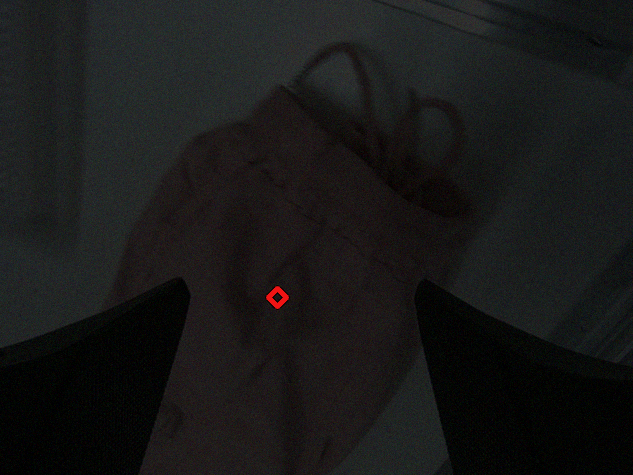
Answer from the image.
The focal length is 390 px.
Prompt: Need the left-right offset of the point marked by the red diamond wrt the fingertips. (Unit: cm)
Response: Left: 2.3 cm

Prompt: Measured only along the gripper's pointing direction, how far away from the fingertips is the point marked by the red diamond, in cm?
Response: 6.6 cm

